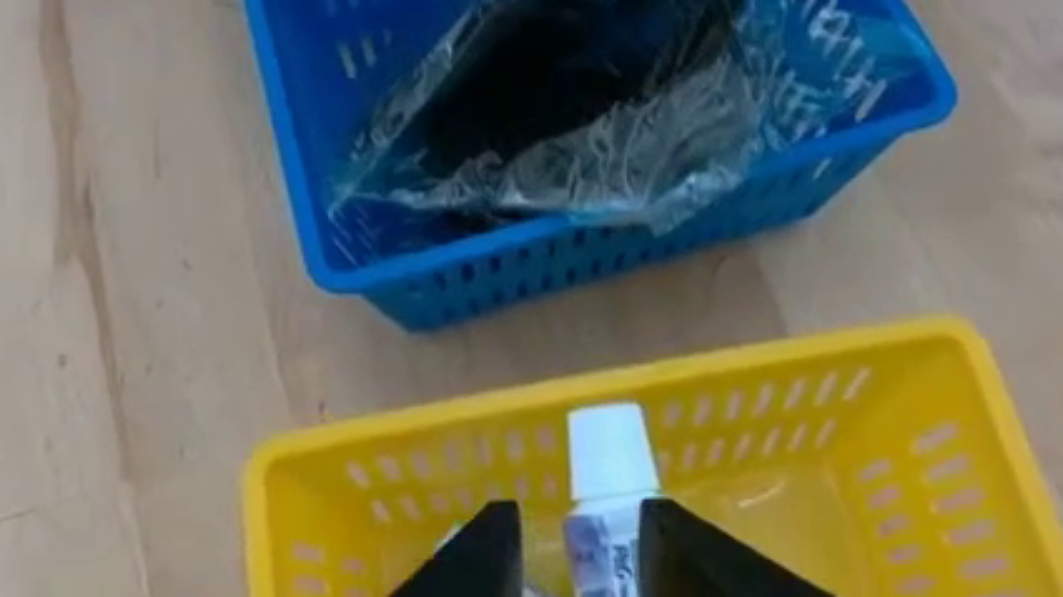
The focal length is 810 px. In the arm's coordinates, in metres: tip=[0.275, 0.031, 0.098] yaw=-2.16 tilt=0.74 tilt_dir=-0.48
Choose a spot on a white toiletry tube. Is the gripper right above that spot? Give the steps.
White toiletry tube: pixel (612, 477)
Where the gripper would land: (580, 580)
Error right in the image: about 0.007 m
Error up in the image: about 0.018 m
Image right, in the arm's axes = (cos(yaw), sin(yaw)) = (cos(-2.16), sin(-2.16)) = (-0.556, -0.831)
Image up, in the arm's axes = (-sin(yaw), cos(yaw)) = (0.831, -0.556)
Move = error right * image right + error up * image up = 0.007 * (-0.556, -0.831) + 0.018 * (0.831, -0.556) = (0.011, -0.016) m
New position = tip + move = (0.275, 0.031) + (0.011, -0.016) = (0.286, 0.015) m
Distance to move = sqrt(0.011^2 + (-0.016)^2) = 0.019 m
Lined up (within 0.02 m)? 0.019 < 0.02, so yes
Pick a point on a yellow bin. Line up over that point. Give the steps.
Yellow bin: pixel (841, 447)
Where the gripper would land: (580, 580)
Error right in the image: about 0.065 m
Error up in the image: about 0.039 m
Image right, in the arm's axes = (cos(yaw), sin(yaw)) = (cos(-2.16), sin(-2.16)) = (-0.556, -0.831)
Image up, in the arm's axes = (-sin(yaw), cos(yaw)) = (0.831, -0.556)
Move = error right * image right + error up * image up = 0.065 * (-0.556, -0.831) + 0.039 * (0.831, -0.556) = (-0.004, -0.076) m
New position = tip + move = (0.275, 0.031) + (-0.004, -0.076) = (0.271, -0.045) m
Distance to move = sqrt((-0.004)^2 + (-0.076)^2) = 0.076 m
Lined up before moving (within 0.02 m)? 0.076 >= 0.02, so no
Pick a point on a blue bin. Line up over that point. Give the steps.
Blue bin: pixel (352, 1)
Where the gripper would land: (580, 580)
Error right in the image: about -0.058 m
Error up in the image: about 0.167 m
Image right, in the arm's axes = (cos(yaw), sin(yaw)) = (cos(-2.16), sin(-2.16)) = (-0.556, -0.831)
Image up, in the arm's axes = (-sin(yaw), cos(yaw)) = (0.831, -0.556)
Move = error right * image right + error up * image up = -0.058 * (-0.556, -0.831) + 0.167 * (0.831, -0.556) = (0.171, -0.045) m
New position = tip + move = (0.275, 0.031) + (0.171, -0.045) = (0.446, -0.014) m
Distance to move = sqrt(0.171^2 + (-0.045)^2) = 0.177 m
Lined up before moving (within 0.02 m)? 0.177 >= 0.02, so no
